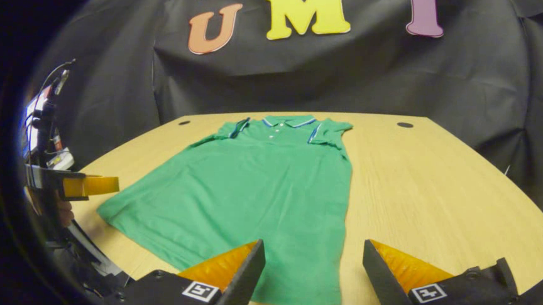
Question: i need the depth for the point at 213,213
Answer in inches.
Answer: I'd estimate 10.9 in.

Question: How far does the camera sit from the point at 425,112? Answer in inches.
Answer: Estimated at 23.0 in.

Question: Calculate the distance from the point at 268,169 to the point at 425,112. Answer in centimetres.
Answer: Best guess: 64.9 cm.

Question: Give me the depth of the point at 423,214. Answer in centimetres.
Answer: Close to 20.0 cm.

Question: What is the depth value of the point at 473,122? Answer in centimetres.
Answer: Approximately 44.4 cm.

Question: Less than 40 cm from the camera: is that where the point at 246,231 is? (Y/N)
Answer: Y.

